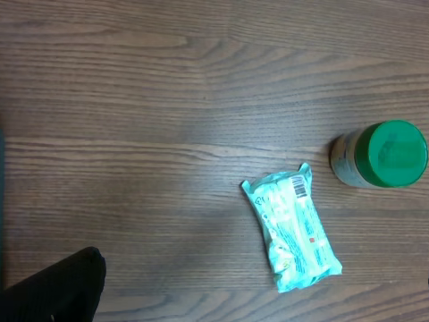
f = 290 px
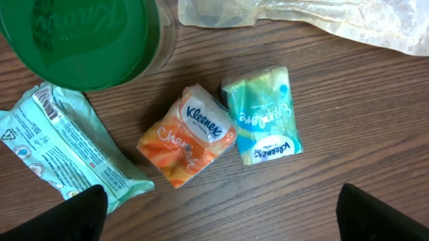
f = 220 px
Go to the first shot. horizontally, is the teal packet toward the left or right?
Right.
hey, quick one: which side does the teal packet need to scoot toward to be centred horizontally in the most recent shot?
Right.
